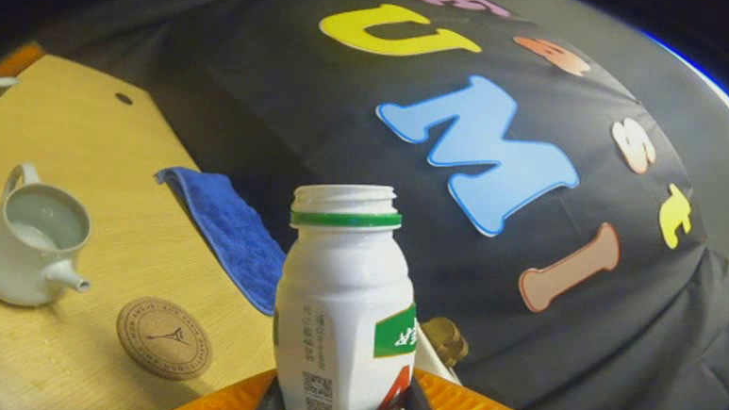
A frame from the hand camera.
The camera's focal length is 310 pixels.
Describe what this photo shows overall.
A white plastic bottle with a green ring around its neck is in the foreground, close to the camera. Behind it is a light wooden table with a small pale teapot, a round coaster and a blue cloth. Black fabric with colourful cut-out letters covers much of the background.
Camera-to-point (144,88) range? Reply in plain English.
About 43.7 centimeters from the camera.
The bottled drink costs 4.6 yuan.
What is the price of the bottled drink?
The bottled drink costs 4.6 yuan.
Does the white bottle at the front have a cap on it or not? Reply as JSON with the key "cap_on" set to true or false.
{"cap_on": false}
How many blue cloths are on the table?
Just one
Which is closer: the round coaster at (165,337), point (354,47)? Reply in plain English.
The round coaster at (165,337).
